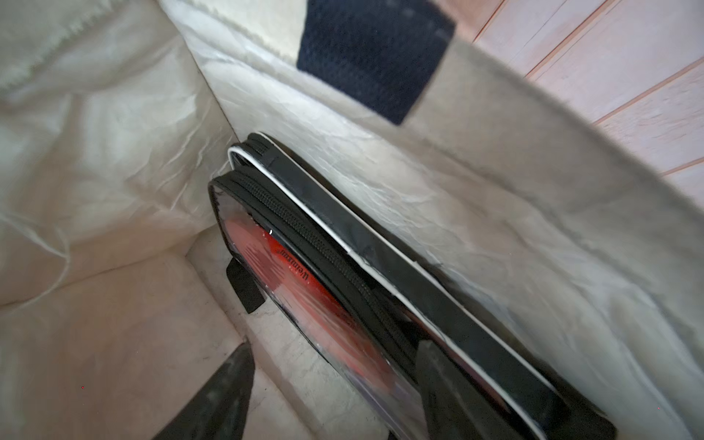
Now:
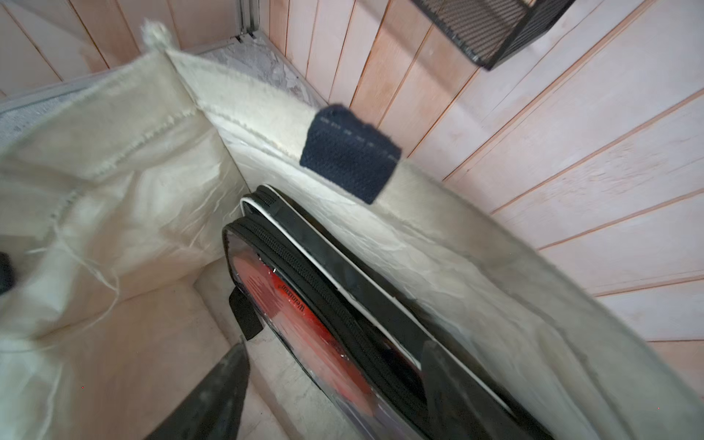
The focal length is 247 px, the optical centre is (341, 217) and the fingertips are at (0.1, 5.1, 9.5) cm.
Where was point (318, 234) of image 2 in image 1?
[322, 189]
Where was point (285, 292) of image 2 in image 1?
[284, 257]
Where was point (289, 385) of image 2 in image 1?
[294, 358]
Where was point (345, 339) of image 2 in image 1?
[358, 309]
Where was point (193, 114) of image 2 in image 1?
[141, 1]
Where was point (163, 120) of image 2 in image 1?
[94, 1]
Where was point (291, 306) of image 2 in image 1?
[292, 273]
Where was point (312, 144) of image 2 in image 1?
[315, 22]
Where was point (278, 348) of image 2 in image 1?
[281, 321]
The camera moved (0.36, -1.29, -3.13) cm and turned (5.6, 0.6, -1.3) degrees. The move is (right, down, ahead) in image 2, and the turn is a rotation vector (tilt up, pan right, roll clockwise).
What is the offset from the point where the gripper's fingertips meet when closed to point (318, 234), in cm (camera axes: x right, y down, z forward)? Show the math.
In image 1: (322, 189)
Lens distortion: small, but non-square pixels can throw off triangulation
Estimated depth ≈ 16.4 cm
Right of the camera = (x − centre x) × depth ÷ focal length = (318 − 341) × 16.4 ÷ 247 = -1.5 cm
Down from the camera = (y − centre y) × depth ÷ focal length = (234 − 217) × 16.4 ÷ 247 = 1.1 cm
From the fingertips = (right, down, depth) − fingertips = (-1.5, 1.1, 16.4) − (0.1, 5.1, 9.5) = (-1.6, -4.0, 6.9) cm
Is that point where the fingertips would close? no
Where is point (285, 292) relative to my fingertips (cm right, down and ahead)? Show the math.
In image 1: (284, 257)
Lens distortion: small, but non-square pixels can throw off triangulation
Estimated depth ≈ 16.7 cm
Right of the camera ≈ -3.8 cm
Down from the camera ≈ 4.7 cm
From the fingertips = (right, down, depth) − fingertips = (-3.8, 4.7, 16.7) − (0.1, 5.1, 9.5) = (-3.9, -0.4, 7.2) cm
Is that point where the fingertips would close? no
